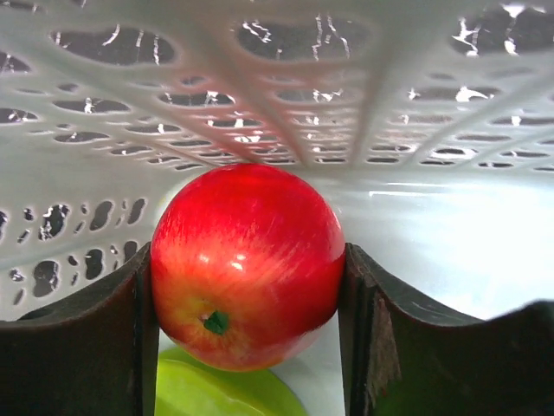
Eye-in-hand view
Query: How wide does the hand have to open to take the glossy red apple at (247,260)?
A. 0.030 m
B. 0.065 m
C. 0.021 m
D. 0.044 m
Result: B
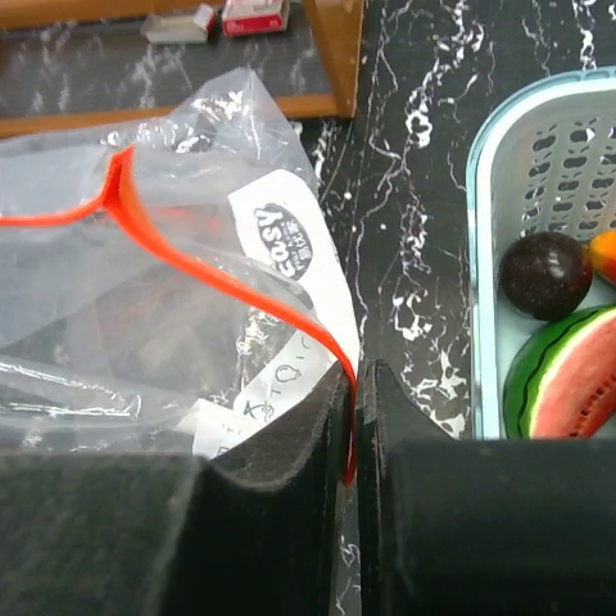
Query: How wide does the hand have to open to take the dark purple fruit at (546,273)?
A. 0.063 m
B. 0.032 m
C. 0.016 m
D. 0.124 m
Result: A
